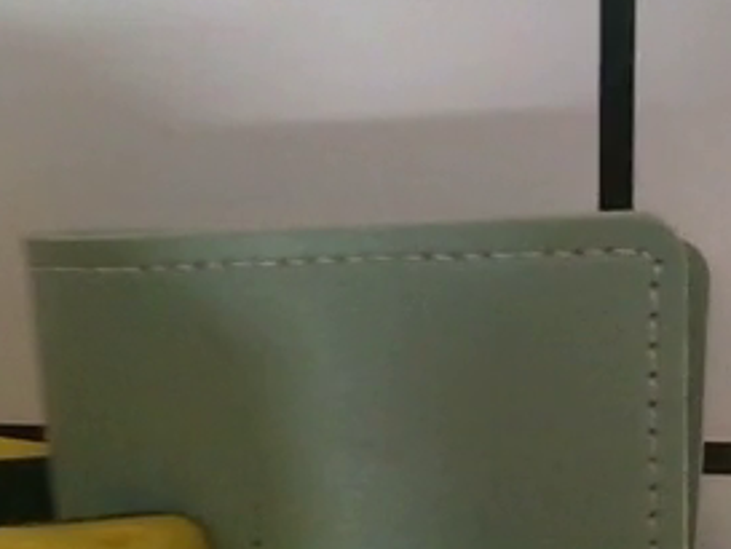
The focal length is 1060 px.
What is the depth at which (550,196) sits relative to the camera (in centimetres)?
12.1

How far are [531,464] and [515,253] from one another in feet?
0.073

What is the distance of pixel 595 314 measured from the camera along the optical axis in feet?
0.347

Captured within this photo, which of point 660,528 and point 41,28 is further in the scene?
point 41,28

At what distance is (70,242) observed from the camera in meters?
0.120

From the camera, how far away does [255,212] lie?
0.429ft

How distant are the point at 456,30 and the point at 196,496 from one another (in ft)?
0.195

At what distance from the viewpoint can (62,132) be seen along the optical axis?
136 mm

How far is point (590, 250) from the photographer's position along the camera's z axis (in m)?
0.105

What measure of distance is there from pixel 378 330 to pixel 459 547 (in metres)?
0.025

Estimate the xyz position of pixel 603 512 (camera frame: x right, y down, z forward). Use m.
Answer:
(0.025, 0.025, 0.107)

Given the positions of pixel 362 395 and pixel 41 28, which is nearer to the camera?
pixel 362 395

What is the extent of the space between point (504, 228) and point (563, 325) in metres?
0.011

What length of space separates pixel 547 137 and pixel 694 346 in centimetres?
2.9

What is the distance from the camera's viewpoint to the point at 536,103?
12.0 cm

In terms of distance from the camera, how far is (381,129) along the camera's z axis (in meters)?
0.126

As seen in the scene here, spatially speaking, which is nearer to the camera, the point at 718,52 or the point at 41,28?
the point at 718,52

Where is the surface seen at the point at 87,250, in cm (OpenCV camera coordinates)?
(-3.0, -0.2, 11.9)

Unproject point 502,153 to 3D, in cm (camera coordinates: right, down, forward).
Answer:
(1.6, -1.4, 12.2)

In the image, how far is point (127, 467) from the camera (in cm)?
12.1
